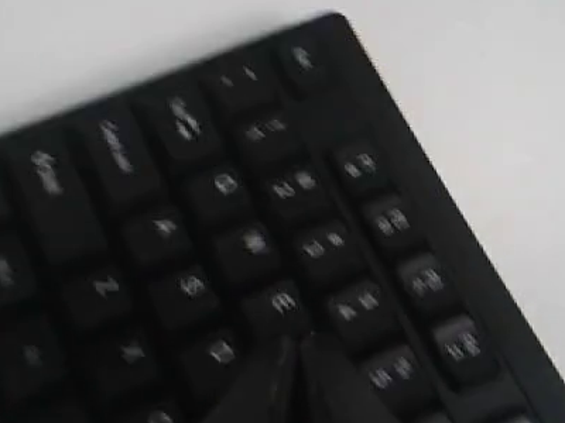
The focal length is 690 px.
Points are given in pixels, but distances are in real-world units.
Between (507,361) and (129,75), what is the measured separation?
136mm

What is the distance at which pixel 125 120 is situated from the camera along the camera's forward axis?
0.620 ft

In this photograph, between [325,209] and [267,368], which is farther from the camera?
[325,209]

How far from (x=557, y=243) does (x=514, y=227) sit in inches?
0.52

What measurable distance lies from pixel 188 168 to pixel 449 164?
82 millimetres

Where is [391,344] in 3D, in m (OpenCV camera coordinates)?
(0.027, 0.033, 0.170)

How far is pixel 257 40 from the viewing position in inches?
8.00

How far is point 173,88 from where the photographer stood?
0.194 m

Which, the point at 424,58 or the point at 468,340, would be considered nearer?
the point at 468,340

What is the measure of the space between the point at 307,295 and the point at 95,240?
0.055 metres

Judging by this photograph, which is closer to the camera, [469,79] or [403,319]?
[403,319]

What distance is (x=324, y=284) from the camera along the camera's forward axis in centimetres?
17.5

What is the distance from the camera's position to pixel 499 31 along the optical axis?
0.233m

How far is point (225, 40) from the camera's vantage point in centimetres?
22.2

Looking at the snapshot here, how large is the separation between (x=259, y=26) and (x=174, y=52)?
0.094 ft

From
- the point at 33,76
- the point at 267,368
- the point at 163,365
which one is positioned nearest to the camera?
the point at 267,368

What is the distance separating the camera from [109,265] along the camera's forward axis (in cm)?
17.4

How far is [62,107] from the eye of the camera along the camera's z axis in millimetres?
208

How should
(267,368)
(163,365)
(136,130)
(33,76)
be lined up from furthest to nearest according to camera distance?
(33,76) > (136,130) > (163,365) > (267,368)

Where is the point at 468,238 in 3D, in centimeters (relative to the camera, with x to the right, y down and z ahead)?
(4.9, 0.7, 18.3)

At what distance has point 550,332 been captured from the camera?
0.197m

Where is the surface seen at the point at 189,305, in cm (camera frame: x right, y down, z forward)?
(-2.3, 2.3, 17.0)

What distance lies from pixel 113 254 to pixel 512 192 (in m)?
0.119
